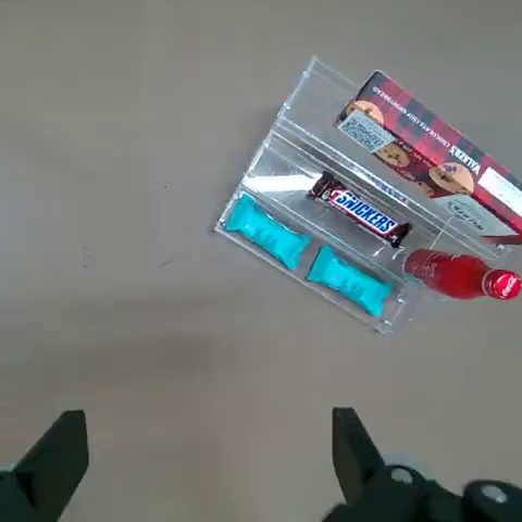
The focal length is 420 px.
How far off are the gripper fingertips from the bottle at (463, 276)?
381 millimeters.
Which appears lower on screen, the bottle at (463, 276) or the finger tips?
The finger tips.
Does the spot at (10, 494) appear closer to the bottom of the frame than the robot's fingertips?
Yes.
